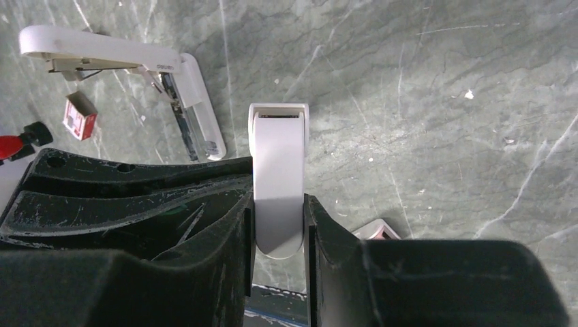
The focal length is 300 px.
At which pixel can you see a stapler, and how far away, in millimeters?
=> <278, 136>, 127 mm
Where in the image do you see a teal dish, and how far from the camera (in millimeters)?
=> Not visible.
